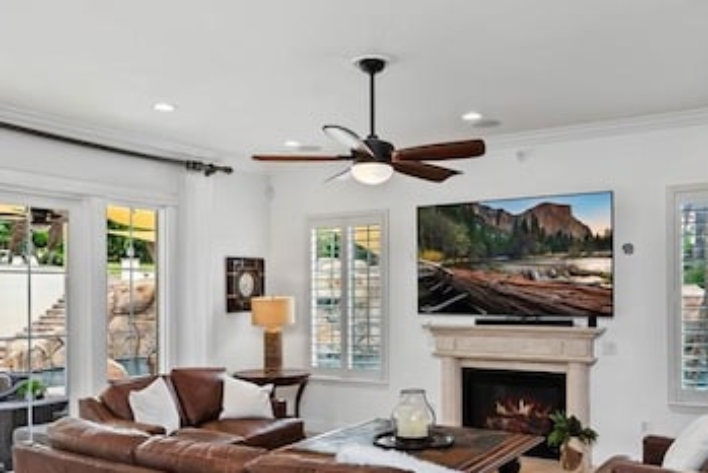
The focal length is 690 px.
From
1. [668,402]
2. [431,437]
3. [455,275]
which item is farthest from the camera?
[455,275]

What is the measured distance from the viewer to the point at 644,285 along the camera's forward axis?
5.55m

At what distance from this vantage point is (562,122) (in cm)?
576

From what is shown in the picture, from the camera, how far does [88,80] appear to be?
4654 mm

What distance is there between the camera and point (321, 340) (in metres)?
7.30

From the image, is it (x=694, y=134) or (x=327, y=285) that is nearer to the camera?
(x=694, y=134)

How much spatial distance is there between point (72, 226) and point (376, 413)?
131 inches

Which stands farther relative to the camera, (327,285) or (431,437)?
(327,285)

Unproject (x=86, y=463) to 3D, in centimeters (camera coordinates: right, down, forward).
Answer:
(-123, 105, 313)

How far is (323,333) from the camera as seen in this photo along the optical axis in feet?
23.9

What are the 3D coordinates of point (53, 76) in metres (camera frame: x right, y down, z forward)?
(-1.90, -1.00, 4.56)

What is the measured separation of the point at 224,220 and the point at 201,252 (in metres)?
0.62

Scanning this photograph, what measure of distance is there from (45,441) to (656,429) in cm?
446

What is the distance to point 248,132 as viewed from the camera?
6096mm

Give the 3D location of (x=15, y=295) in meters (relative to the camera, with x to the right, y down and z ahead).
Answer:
(-2.59, 0.46, 5.36)

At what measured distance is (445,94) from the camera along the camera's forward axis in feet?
16.1

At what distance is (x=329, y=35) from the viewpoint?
150 inches

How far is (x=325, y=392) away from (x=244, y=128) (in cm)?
288

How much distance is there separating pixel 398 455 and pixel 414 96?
2.93m

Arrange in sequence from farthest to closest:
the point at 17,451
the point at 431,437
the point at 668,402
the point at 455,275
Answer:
the point at 455,275 → the point at 668,402 → the point at 431,437 → the point at 17,451

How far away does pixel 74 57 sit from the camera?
4.22m

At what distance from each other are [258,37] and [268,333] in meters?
3.86
